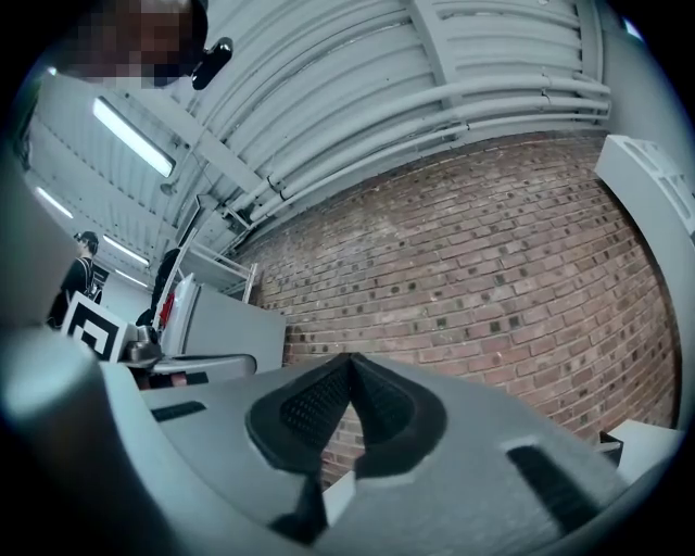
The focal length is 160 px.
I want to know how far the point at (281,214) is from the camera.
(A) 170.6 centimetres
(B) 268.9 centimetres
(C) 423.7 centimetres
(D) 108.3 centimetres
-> (A) 170.6 centimetres
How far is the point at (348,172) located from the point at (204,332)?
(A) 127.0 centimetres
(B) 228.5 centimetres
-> (A) 127.0 centimetres
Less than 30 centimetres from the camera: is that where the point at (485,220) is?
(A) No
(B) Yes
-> (A) No
